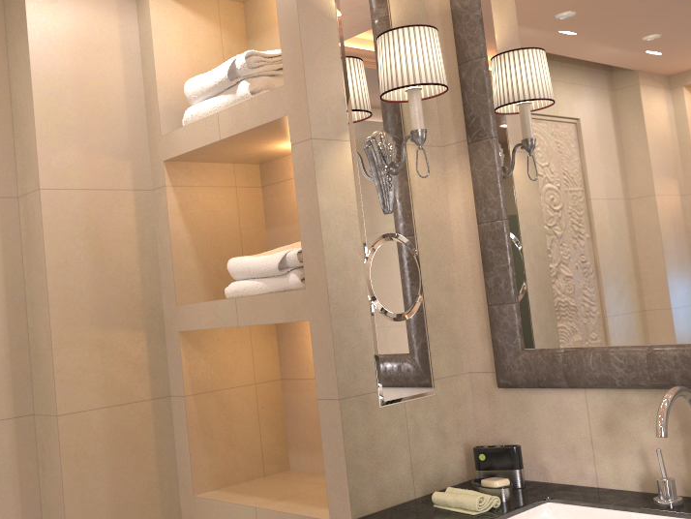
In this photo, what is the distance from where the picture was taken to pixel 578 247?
2136 mm

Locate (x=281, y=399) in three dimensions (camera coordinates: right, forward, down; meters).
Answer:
(-0.21, 2.82, 0.46)

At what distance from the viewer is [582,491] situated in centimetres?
213

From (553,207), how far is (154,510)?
1.44m

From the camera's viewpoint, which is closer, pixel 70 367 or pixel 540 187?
pixel 540 187

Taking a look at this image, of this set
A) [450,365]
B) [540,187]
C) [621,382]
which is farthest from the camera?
[450,365]

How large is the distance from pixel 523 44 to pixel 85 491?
170 centimetres

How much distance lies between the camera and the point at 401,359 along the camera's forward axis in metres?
2.23

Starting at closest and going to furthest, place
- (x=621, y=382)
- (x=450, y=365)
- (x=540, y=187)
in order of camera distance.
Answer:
(x=621, y=382)
(x=540, y=187)
(x=450, y=365)

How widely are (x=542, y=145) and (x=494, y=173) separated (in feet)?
0.51

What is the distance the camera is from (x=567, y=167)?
214 cm

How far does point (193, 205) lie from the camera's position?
267 centimetres

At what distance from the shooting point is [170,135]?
2569 millimetres

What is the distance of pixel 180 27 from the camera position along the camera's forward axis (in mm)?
2702

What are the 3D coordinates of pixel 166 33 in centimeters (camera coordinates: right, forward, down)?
(-56, 266, -71)

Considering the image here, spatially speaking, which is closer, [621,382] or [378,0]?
[621,382]

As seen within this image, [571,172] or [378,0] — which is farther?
[378,0]

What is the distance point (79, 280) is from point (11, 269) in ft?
0.69

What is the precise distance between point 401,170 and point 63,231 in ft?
3.25

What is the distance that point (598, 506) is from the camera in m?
2.01

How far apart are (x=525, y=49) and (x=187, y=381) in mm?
1357

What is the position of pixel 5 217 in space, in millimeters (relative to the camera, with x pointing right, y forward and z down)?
(-1000, 2477, -123)

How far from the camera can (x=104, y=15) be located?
8.54 ft
